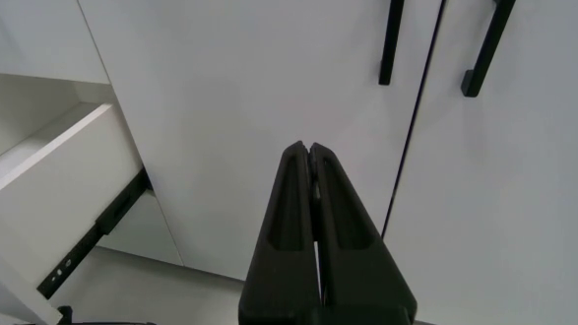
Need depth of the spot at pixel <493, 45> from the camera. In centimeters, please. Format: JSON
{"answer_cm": 27.6}
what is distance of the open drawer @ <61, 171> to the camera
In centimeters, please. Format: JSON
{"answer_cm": 40.1}
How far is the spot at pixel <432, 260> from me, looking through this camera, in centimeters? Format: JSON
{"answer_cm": 50.0}
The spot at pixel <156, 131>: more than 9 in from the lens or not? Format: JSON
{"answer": true}
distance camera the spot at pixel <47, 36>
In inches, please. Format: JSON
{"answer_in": 16.2}
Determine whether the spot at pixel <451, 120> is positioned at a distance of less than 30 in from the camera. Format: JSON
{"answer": true}
